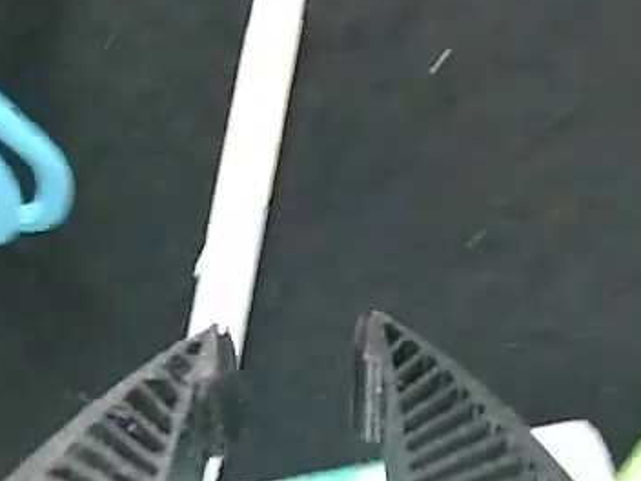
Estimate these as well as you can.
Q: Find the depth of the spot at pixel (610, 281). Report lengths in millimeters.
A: 189 mm
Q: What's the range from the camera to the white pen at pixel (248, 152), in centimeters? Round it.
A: 19 cm
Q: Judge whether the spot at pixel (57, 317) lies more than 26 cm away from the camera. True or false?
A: False
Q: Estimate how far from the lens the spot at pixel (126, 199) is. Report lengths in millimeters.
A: 191 mm
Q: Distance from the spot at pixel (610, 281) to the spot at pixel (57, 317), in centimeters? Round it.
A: 13 cm
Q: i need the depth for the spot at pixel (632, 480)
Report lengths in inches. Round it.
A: 7 in
